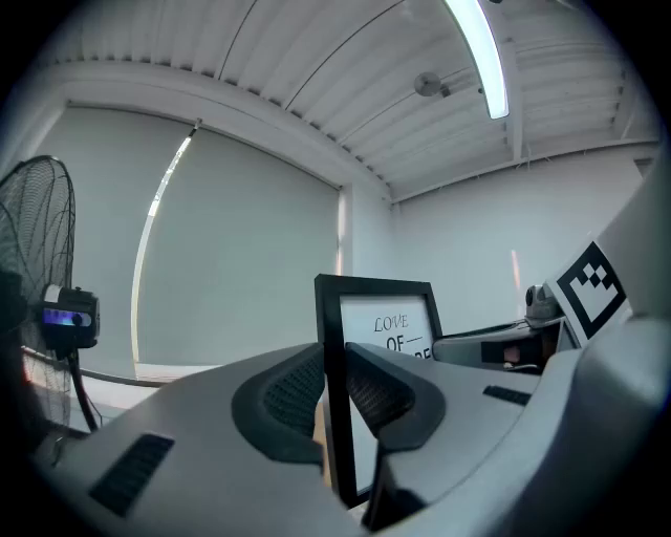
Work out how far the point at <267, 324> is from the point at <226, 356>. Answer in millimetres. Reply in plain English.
Taking depth into account, the point at <267, 324> and the point at <226, 356> are 446 mm apart.

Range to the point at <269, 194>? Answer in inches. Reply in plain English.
The distance from the camera to the point at <269, 194> is 58.6 in.

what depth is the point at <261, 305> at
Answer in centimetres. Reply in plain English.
The range from the camera to the point at <261, 305> is 132.4 cm.

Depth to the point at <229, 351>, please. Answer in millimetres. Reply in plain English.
From the lens, the point at <229, 351> is about 1060 mm away.

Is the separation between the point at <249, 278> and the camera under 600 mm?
No

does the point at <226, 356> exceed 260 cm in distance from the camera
No

